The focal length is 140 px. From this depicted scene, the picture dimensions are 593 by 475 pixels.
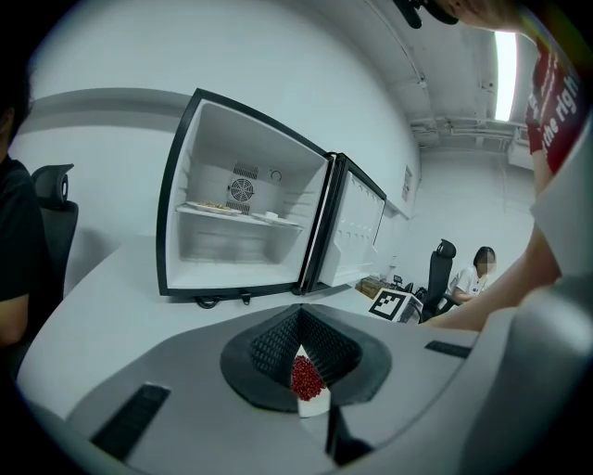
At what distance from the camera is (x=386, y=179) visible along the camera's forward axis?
4.908 feet

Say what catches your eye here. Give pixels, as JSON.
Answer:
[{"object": "red food", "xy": [308, 377]}]

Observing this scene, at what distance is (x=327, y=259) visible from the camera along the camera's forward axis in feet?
1.461

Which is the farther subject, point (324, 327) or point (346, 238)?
point (346, 238)

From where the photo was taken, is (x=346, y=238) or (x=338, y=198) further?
(x=346, y=238)

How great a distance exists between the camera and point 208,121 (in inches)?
9.43

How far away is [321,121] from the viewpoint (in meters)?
0.806

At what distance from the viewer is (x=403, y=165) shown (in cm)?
172.5

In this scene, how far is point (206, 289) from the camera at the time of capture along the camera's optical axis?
29.8 centimetres

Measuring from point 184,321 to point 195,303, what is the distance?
6.4cm

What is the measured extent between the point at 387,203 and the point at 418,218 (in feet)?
4.135

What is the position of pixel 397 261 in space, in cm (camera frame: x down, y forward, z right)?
(52.0, 249.1, 199.9)

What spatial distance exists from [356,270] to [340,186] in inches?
15.96

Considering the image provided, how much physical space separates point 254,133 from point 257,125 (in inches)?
1.39

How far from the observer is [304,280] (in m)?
0.459

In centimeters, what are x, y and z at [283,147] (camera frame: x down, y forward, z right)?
(-25.8, 37.2, -4.6)

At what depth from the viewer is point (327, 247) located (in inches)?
17.16

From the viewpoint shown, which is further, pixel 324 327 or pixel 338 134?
pixel 338 134
